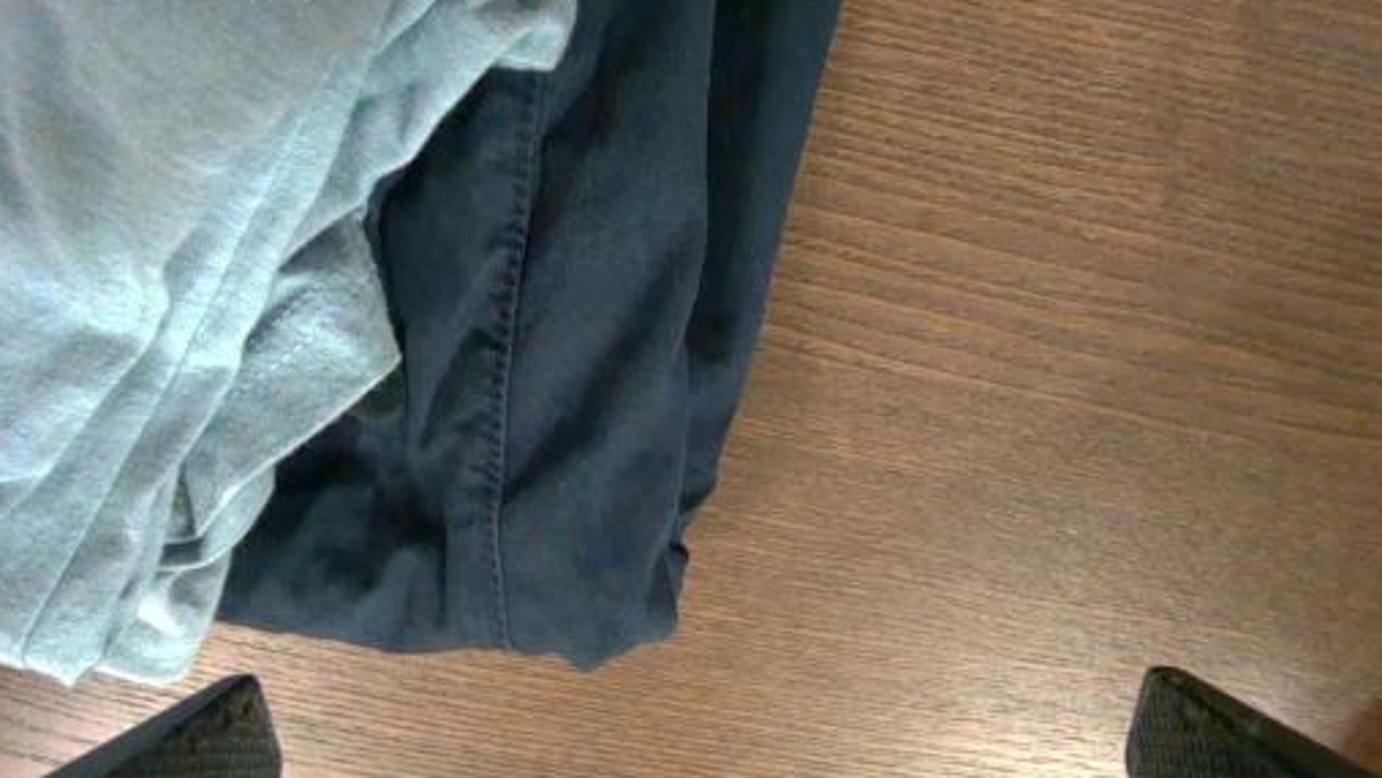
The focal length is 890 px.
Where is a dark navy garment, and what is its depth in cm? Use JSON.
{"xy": [474, 518], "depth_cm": 18.3}
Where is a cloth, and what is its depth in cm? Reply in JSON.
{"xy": [142, 91], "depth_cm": 11.9}
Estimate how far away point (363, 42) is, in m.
0.13
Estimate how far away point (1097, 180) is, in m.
0.21
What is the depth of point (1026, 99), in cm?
20.4
